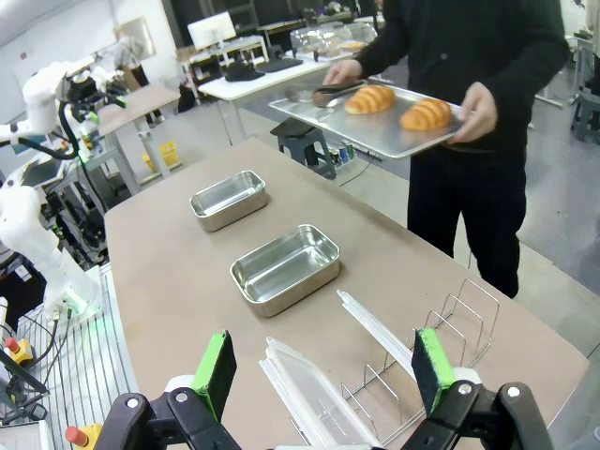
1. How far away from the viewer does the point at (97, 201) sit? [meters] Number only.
2.046
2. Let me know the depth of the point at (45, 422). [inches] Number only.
21.3
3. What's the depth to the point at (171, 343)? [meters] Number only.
0.577
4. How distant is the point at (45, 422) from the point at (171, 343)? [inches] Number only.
16.8
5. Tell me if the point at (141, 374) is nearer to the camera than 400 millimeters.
no
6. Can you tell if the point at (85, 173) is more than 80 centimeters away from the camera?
yes
